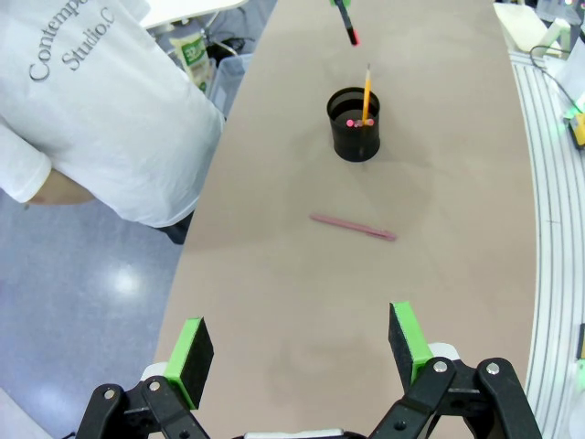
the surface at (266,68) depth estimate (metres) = 0.7
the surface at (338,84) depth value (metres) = 0.6
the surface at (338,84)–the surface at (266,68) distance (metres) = 0.2
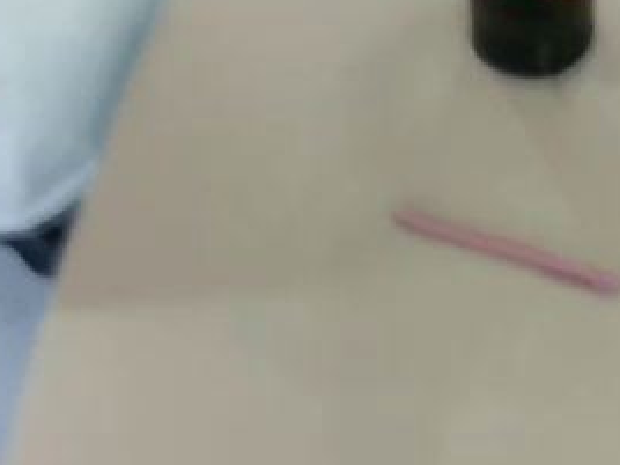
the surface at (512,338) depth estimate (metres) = 0.5
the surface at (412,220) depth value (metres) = 0.5
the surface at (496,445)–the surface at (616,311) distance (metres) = 0.1
